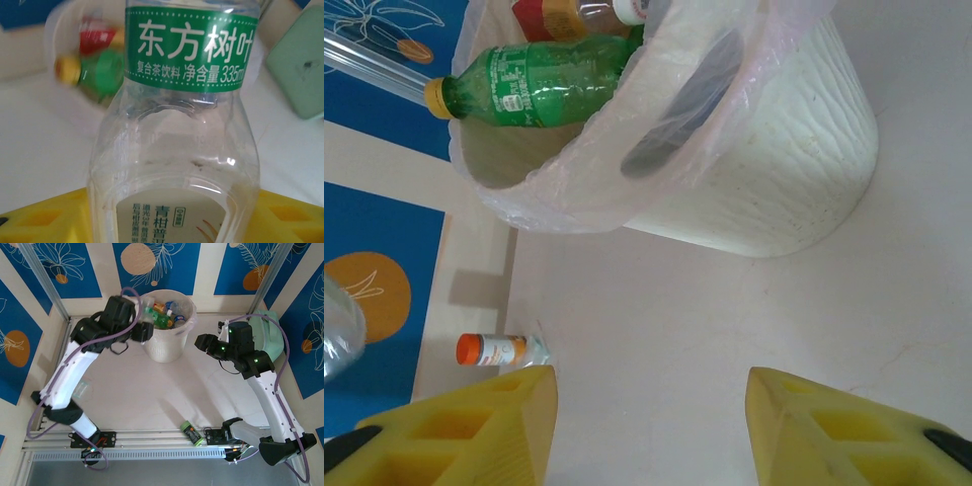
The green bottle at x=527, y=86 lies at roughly 26.9 centimeters from the camera.
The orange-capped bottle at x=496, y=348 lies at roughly 67.6 centimeters from the camera.
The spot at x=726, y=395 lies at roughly 42.9 centimeters from the camera.
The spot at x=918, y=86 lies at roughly 36.3 centimeters from the camera.
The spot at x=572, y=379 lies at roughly 61.4 centimeters from the camera.
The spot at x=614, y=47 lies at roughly 26.5 centimeters from the camera.
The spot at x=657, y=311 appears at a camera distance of 52.5 centimeters.
